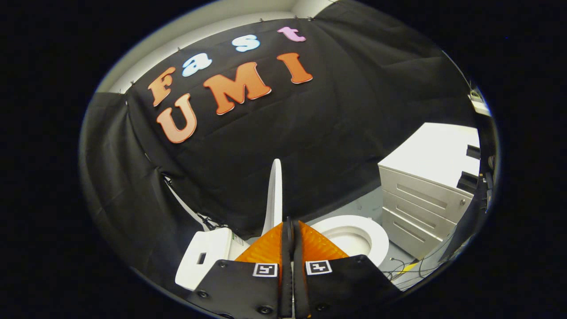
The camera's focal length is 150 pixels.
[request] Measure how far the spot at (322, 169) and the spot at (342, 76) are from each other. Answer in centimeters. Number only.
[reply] 92.9
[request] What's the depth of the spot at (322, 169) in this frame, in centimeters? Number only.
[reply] 117.9
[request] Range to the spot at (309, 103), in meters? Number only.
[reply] 0.955
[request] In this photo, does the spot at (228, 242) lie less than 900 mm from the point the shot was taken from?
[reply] Yes.
